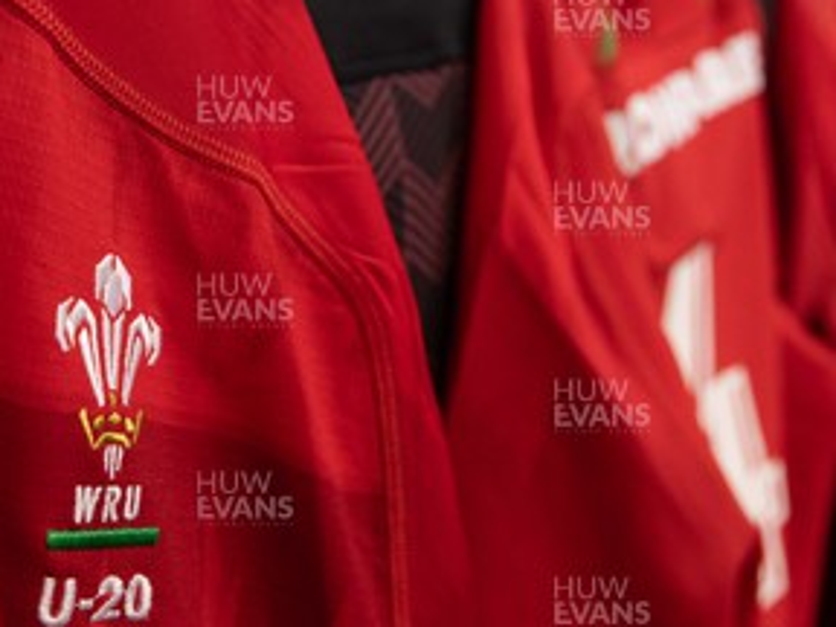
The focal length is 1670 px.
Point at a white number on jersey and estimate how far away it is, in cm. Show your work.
Pixel: (727, 413)
Endpoints: (680, 259), (785, 596)
Span in pixels = sqrt((785 - 680)^2 + (596 - 259)^2) = 353 px
Actual span ≈ 22.4 cm
Depth = focal length * actual span / span in pixels = 1670 * 22.4 / 353 = 106.0 cm
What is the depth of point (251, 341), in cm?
68.9
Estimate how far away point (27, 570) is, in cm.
62.8
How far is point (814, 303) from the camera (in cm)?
126.8
